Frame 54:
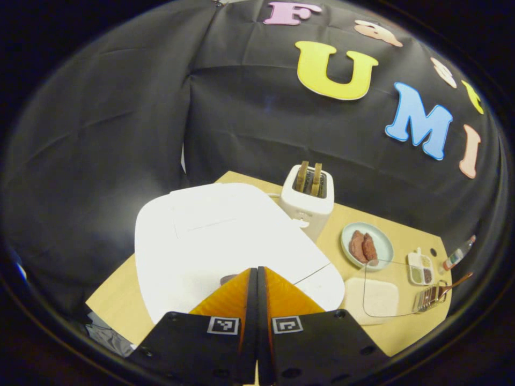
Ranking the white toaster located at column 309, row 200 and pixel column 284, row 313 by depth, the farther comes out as the white toaster located at column 309, row 200.
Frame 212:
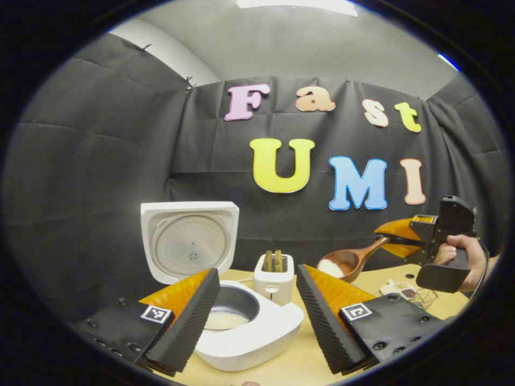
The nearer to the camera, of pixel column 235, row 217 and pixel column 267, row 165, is pixel column 235, row 217.
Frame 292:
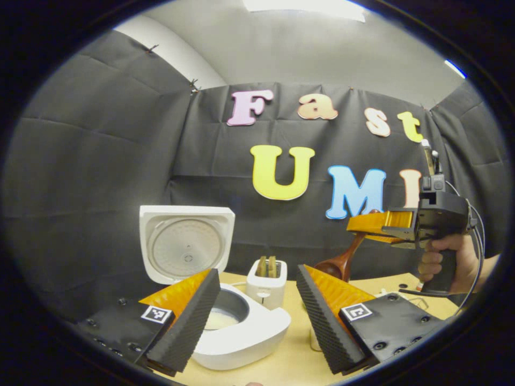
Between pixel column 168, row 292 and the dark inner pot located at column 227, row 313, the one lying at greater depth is the dark inner pot located at column 227, row 313.
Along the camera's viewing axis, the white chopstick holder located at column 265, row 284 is 48cm out.
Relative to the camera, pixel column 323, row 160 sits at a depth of 86cm.
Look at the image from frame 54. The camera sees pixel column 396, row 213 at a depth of 67cm.
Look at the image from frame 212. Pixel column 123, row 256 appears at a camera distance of 60cm.
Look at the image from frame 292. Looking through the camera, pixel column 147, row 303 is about 7cm away.
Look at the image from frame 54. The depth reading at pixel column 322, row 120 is 60cm.
